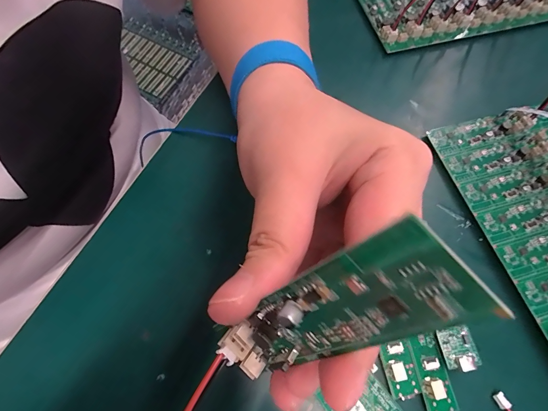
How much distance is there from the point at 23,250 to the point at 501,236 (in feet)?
1.042

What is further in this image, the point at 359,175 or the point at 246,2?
the point at 246,2

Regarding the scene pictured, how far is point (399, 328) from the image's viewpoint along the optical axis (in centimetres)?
6.0

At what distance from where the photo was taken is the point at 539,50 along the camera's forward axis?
280mm

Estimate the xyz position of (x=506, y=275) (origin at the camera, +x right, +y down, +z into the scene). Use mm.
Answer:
(138, 41, 184)

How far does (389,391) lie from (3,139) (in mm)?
236

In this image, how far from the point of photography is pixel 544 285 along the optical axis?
0.179 metres

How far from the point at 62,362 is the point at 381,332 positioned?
19.8 cm

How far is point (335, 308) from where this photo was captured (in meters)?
0.068

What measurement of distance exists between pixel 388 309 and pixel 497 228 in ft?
0.588

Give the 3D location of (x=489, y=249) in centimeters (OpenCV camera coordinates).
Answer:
(13.4, 2.7, 19.2)

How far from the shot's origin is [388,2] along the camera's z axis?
27.5 centimetres

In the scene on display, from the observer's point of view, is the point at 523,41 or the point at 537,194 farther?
the point at 523,41

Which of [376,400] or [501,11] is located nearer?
[376,400]

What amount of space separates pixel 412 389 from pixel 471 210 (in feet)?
0.373

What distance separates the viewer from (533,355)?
0.553ft

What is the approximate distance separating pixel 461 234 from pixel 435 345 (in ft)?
0.243

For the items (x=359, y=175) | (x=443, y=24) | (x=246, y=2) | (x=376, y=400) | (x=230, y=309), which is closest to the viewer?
(x=230, y=309)

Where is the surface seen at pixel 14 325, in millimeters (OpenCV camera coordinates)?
(-227, 105, 272)

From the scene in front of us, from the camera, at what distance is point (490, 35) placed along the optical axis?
0.263 metres

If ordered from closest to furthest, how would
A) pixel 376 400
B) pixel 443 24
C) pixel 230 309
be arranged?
pixel 230 309, pixel 376 400, pixel 443 24

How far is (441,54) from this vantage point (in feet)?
0.846

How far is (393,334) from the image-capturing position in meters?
0.062
